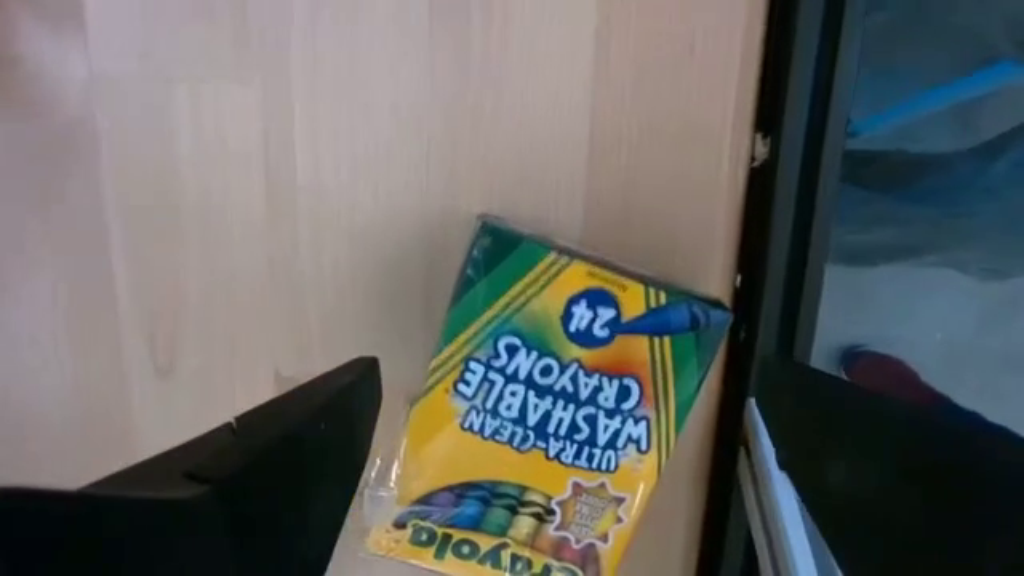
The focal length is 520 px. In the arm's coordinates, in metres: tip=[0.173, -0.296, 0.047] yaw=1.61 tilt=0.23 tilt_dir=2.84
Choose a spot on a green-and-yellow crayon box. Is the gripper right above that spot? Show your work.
Green-and-yellow crayon box: at (551, 424)
Spot straight below the gripper: (549, 354)
Gap right in the image ≈ 0.001 m
Gap up in the image ≈ -0.020 m
Image right, in the arm's axes = (cos(yaw), sin(yaw)) = (cos(1.61), sin(1.61)) = (-0.039, 0.999)
Image up, in the arm's axes = (-sin(yaw), cos(yaw)) = (-0.999, -0.039)
Move = gap right × image right + gap up × image up = 0.001 × (-0.039, 0.999) + (-0.020) × (-0.999, -0.039) = (0.020, 0.002) m
Target = tip + move = (0.173, -0.296) + (0.020, 0.002) = (0.193, -0.294) m
Length of the move = √(0.020² + 0.002²) = 0.02010 m
Lined up (within 0.02 m)? 0.02010 ≥ 0.02, so no
